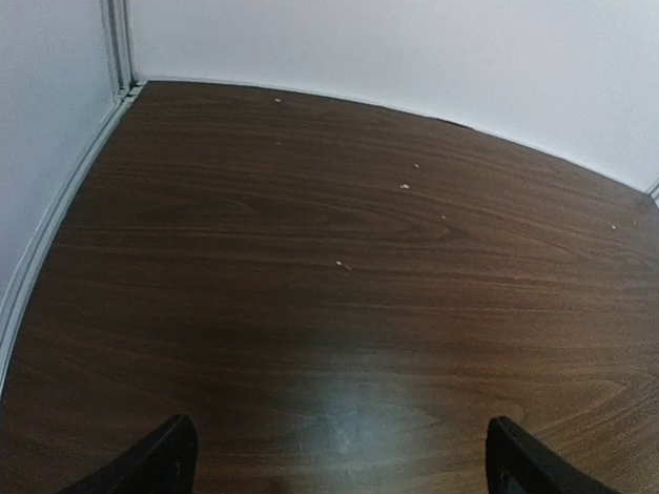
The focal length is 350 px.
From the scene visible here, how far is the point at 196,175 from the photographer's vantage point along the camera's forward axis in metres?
0.346

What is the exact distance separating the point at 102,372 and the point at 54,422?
57mm

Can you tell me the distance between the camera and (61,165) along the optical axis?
31.8 centimetres

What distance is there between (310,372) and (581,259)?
400 mm

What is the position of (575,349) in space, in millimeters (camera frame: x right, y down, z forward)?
(269, 111, 311)

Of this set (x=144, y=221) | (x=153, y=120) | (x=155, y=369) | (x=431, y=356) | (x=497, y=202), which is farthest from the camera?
(x=497, y=202)

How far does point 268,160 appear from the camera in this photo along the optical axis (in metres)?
0.379

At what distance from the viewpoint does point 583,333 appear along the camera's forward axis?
0.326 meters

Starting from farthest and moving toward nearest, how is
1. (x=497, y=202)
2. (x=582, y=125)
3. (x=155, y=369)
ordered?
(x=582, y=125), (x=497, y=202), (x=155, y=369)

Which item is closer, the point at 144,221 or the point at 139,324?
the point at 139,324

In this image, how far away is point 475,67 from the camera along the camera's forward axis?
0.470 metres

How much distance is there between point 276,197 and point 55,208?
236 millimetres

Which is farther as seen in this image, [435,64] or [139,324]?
[435,64]

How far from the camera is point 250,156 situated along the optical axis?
0.378 metres

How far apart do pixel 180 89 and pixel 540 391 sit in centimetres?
56.8

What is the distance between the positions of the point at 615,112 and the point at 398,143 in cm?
48.2

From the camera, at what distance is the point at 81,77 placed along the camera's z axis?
33.9 cm

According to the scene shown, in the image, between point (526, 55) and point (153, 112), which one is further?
point (526, 55)

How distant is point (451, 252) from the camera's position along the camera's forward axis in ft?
1.160

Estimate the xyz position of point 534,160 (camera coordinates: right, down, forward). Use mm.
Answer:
(351, -151, 526)

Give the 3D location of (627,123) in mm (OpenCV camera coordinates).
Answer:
(606, -258, 513)

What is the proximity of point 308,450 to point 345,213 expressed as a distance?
0.731 ft

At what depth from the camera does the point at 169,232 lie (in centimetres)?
29.9
